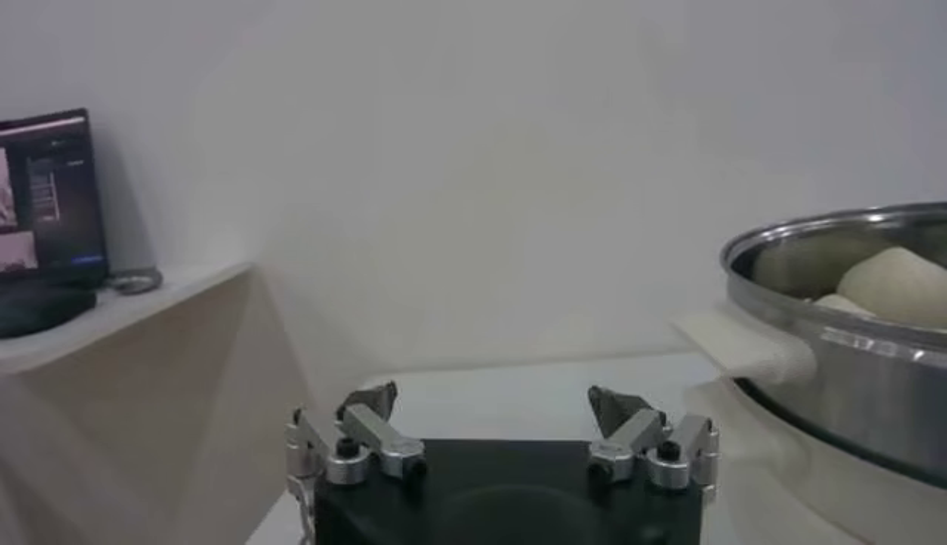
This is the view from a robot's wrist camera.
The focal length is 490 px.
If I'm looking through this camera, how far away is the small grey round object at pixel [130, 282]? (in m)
around 0.630 meters
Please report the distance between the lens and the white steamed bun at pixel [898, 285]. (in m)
around 0.358 meters
